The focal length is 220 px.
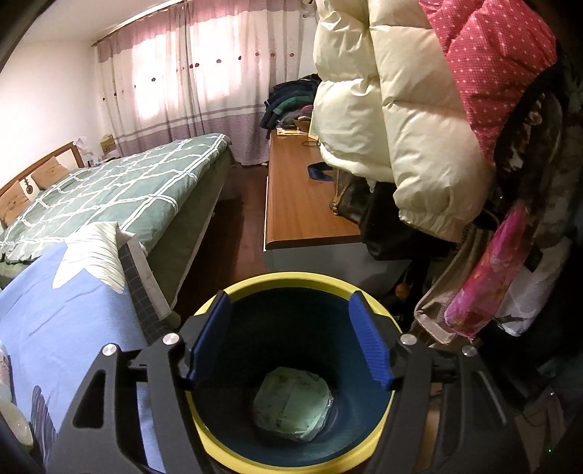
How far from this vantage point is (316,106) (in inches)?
10.94

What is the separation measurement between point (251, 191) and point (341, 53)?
224.5 cm

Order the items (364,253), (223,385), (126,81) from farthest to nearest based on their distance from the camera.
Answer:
(126,81) → (364,253) → (223,385)

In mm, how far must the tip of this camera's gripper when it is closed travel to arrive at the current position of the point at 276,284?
145

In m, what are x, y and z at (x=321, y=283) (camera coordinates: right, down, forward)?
(0.039, 0.053, 0.265)

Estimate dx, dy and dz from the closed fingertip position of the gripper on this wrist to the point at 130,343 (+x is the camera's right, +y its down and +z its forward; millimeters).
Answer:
(-149, 61, 25)

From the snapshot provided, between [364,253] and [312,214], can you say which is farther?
[312,214]

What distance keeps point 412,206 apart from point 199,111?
2.925 m

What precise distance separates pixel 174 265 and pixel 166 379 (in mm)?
926

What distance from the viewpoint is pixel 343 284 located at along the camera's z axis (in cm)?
25.7

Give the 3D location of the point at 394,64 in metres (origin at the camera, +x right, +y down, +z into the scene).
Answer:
(0.097, -0.159, 0.140)

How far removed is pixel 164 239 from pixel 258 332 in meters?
0.680

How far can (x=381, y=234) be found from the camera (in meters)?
0.341

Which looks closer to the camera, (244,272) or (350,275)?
(350,275)

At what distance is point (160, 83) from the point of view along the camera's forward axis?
2016 mm

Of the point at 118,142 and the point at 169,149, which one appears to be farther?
the point at 118,142

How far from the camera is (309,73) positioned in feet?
7.368

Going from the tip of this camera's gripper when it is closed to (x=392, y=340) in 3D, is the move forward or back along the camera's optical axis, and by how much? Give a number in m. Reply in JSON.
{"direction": "back", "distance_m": 0.055}

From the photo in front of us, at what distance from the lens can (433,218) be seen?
0.186 meters

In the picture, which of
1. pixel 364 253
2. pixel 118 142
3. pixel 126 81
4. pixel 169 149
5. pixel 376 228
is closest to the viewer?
pixel 376 228

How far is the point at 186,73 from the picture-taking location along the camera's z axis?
6.535 feet

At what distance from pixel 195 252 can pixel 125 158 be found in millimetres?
1688

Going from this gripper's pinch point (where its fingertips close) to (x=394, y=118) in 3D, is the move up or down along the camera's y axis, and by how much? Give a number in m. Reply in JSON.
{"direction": "up", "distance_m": 0.147}

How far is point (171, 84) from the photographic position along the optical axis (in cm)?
205.2

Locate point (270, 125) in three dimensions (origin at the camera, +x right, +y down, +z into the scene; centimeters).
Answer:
(-17.7, -110.3, 198.7)

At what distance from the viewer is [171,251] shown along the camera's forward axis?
84.0 cm

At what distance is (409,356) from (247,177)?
2.742m
